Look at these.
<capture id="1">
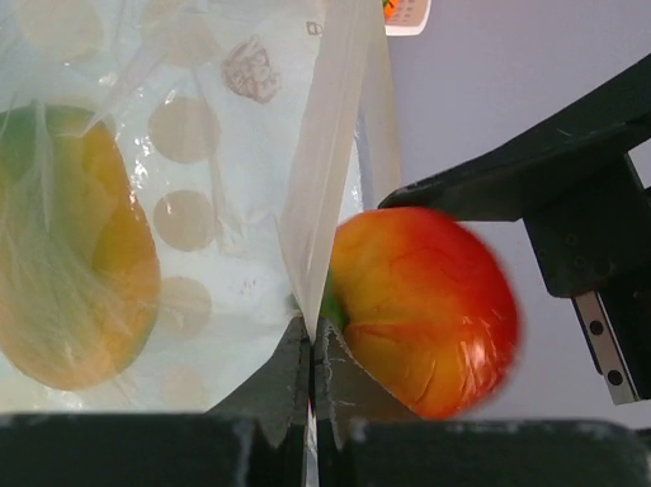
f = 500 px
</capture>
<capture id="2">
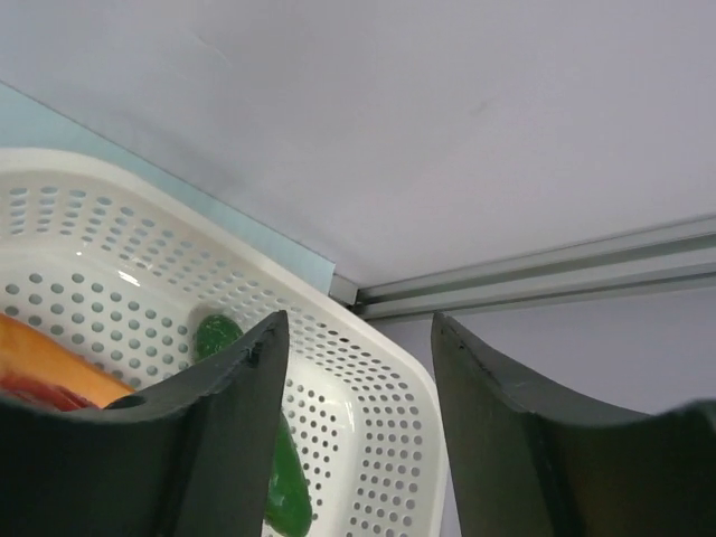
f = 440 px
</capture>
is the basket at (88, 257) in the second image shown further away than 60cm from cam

No

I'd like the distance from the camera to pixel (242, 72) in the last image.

22.5cm

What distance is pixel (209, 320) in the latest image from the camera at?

30.3cm

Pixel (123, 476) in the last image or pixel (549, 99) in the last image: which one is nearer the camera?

Pixel (123, 476) in the last image

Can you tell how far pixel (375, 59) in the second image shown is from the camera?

20.4cm

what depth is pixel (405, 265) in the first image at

15.6cm

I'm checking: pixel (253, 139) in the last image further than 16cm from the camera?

Yes

